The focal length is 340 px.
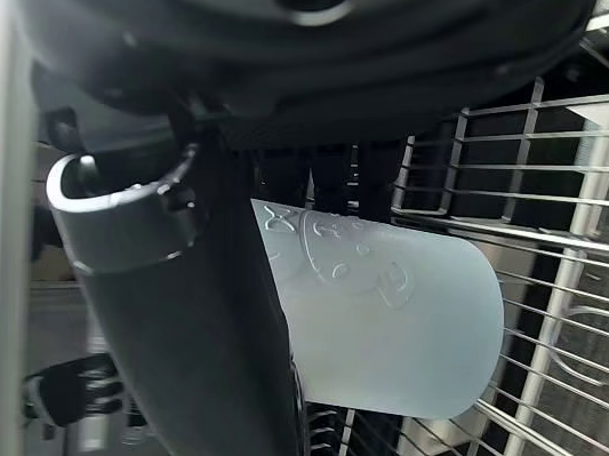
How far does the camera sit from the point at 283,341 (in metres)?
0.081

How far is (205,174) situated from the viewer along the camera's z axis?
6.0cm

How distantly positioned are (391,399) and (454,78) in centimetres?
9.8

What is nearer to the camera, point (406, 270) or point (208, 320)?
point (208, 320)

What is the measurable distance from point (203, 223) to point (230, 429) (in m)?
0.051

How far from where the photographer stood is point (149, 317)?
0.212 feet

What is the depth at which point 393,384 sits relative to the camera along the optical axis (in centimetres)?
11.4

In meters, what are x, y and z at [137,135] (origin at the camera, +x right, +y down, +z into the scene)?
(-0.029, -0.016, 0.060)

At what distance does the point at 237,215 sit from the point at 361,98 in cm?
3.1

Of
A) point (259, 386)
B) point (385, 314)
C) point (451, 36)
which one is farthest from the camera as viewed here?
point (385, 314)

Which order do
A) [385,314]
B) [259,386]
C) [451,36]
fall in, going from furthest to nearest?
[385,314] > [259,386] > [451,36]

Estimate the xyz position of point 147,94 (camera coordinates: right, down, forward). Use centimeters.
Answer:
(-2.6, -2.2, 5.6)

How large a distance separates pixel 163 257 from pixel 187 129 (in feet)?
0.075

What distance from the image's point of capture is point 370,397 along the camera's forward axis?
0.370 feet

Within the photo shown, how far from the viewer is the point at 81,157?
0.199 feet

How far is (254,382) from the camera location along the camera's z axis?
7.5 centimetres

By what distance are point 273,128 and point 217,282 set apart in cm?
3.2

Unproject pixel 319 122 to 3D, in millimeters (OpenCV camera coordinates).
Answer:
(3, -20, 69)

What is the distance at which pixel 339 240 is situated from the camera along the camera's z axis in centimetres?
11.5

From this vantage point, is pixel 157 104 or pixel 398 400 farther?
pixel 398 400

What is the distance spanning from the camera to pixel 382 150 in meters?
0.134

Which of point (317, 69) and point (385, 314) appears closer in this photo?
point (317, 69)

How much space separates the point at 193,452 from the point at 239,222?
6.0cm
